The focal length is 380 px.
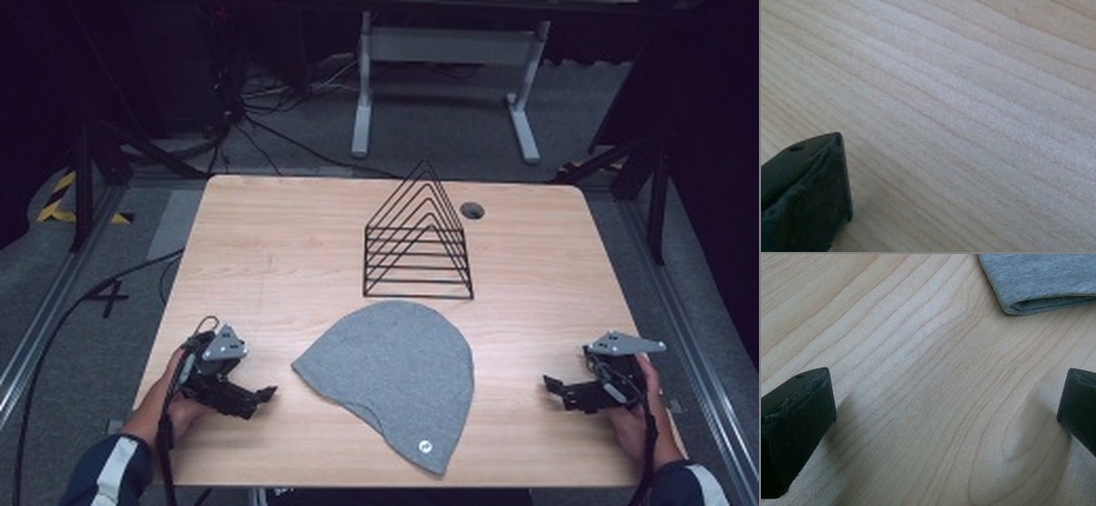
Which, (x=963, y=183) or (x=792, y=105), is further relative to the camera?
(x=792, y=105)

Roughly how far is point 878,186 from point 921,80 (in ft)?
0.112

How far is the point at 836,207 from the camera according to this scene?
85mm

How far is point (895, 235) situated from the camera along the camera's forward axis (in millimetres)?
99

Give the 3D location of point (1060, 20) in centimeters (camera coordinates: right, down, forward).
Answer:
(4.3, -3.5, 11.8)

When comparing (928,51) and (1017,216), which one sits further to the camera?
(928,51)

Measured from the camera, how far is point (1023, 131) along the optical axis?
104 mm

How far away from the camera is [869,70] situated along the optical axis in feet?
0.399

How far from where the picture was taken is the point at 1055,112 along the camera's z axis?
0.342 feet

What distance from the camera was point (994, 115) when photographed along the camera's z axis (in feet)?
0.352

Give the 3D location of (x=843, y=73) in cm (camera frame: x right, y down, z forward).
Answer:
(-2.6, -1.6, 12.3)

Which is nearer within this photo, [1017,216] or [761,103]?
[1017,216]

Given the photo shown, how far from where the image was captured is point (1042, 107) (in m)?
0.106

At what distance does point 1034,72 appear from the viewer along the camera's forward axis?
11.1cm

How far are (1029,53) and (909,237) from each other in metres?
0.064

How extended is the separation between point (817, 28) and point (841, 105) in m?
0.032

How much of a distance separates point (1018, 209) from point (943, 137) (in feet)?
0.094

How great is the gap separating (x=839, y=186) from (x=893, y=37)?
58 millimetres

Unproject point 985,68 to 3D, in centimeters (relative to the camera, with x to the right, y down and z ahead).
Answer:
(1.8, -1.8, 11.5)

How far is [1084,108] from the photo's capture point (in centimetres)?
10.3

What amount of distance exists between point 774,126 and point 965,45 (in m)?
0.061
